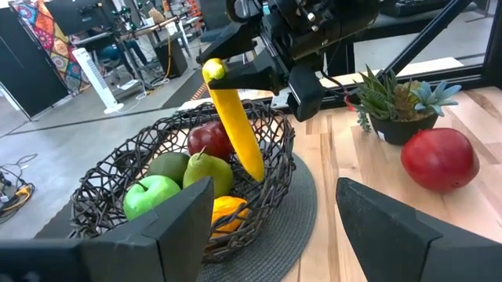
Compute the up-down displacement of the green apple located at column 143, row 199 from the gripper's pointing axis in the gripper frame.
Down 130 mm
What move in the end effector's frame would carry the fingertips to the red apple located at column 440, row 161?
Right 206 mm / down 65 mm / forward 171 mm
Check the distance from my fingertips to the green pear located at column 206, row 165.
Approximately 259 mm
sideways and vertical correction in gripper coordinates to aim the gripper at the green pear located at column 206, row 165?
Left 76 mm / down 96 mm
